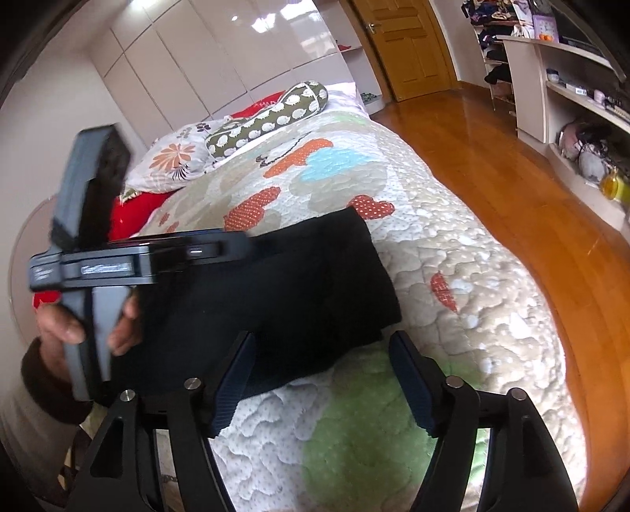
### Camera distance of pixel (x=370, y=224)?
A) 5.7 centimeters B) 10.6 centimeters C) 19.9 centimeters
C

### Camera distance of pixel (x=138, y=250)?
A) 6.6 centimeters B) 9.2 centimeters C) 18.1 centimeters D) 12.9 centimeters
B

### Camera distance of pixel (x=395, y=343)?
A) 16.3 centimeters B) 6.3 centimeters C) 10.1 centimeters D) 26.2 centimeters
C

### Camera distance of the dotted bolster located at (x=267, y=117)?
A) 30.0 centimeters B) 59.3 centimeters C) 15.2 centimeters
B

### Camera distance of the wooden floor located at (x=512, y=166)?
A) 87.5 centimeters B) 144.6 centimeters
A

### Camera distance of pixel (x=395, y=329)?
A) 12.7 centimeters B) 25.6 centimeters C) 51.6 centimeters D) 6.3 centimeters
A

